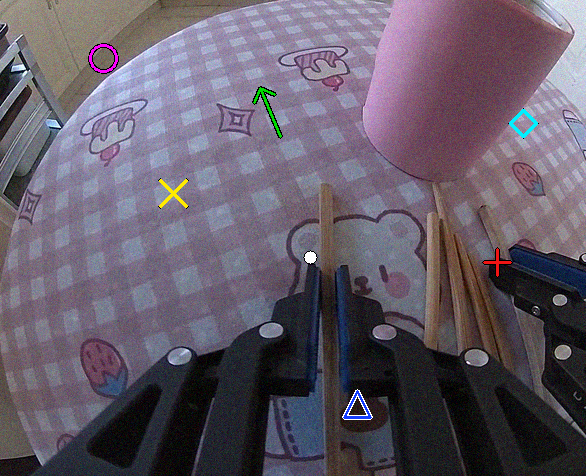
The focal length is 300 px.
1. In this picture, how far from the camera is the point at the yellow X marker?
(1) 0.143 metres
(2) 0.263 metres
(1) 0.143 metres
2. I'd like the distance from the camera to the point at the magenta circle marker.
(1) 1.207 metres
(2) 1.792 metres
(1) 1.207 metres
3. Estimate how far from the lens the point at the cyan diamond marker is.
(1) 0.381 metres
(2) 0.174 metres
(2) 0.174 metres
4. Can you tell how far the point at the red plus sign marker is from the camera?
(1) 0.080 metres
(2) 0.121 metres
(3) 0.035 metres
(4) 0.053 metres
(2) 0.121 metres
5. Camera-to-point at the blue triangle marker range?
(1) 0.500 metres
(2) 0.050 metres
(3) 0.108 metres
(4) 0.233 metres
(3) 0.108 metres
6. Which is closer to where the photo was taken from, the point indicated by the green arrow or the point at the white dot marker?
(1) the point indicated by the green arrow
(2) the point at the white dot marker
(2) the point at the white dot marker
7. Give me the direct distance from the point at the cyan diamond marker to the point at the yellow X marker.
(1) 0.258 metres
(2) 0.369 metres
(1) 0.258 metres
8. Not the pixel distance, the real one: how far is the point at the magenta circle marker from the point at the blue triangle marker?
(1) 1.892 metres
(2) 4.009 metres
(1) 1.892 metres
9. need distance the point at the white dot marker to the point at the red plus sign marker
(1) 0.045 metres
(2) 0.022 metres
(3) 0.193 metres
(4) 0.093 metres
(4) 0.093 metres
